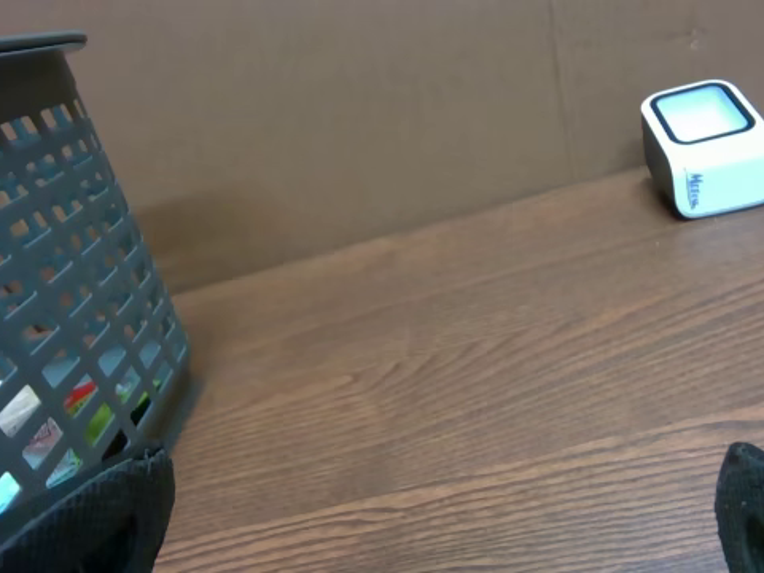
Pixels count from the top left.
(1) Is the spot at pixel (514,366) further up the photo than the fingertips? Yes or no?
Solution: yes
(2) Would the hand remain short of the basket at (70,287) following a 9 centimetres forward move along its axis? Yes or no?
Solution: yes
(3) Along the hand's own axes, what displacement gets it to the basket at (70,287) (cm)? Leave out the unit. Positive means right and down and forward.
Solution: [-21.8, 6.1, 20.3]
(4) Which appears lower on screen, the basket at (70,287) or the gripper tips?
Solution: the gripper tips
